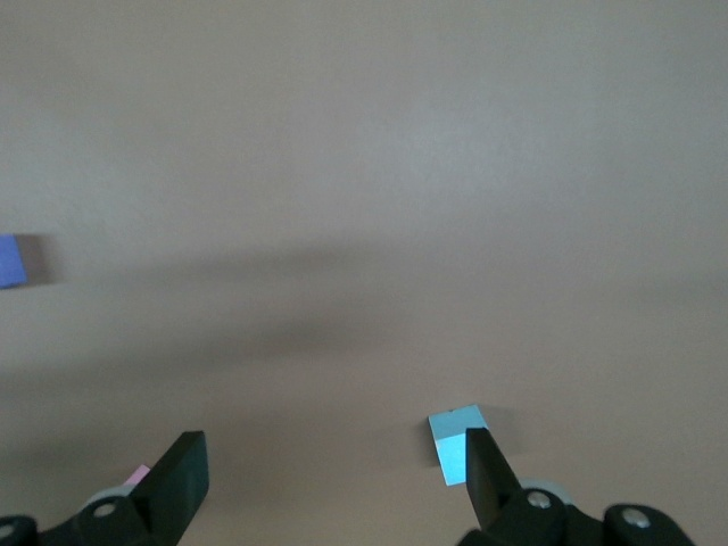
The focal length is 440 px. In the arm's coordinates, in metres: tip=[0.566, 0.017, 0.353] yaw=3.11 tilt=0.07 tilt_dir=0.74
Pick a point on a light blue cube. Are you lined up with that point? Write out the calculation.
Light blue cube: pixel (448, 425)
Where the gripper would land: (368, 276)
Offset right in the image ~ 0.092 m
Offset up in the image ~ -0.172 m
Image right, in the arm's axes = (cos(yaw), sin(yaw)) = (cos(3.11), sin(3.11)) = (-1.000, 0.032)
Image up, in the arm's axes = (-sin(yaw), cos(yaw)) = (-0.032, -1.000)
Move = offset right * image right + offset up * image up = 0.092 * (-1.000, 0.032) + (-0.172) * (-0.032, -1.000) = (-0.086, 0.175) m
Target = tip + move = (0.566, 0.017) + (-0.086, 0.175) = (0.480, 0.192) m
Distance to move = sqrt((-0.086)**2 + 0.175**2) = 0.195 m
Lined up (within 0.02 m)? 0.195 >= 0.02, so no
